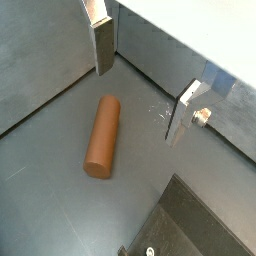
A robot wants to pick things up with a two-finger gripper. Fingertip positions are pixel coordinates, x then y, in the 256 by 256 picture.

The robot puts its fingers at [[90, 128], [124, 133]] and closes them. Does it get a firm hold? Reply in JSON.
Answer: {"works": true}

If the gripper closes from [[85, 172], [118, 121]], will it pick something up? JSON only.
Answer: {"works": false, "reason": "too_narrow"}

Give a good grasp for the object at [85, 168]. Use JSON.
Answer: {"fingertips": [[88, 137], [122, 143]]}

